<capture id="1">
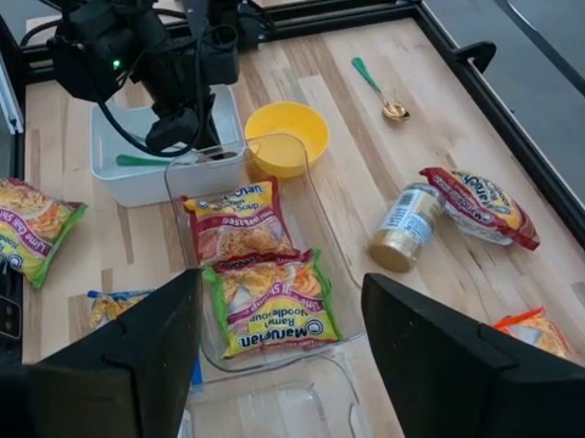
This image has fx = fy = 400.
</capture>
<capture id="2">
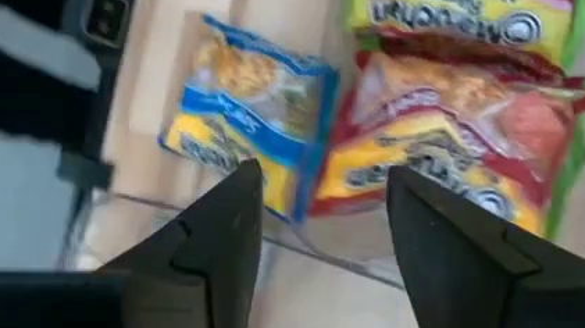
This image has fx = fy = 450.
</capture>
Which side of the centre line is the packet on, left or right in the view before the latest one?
Right.
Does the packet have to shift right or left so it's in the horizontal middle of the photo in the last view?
Left.
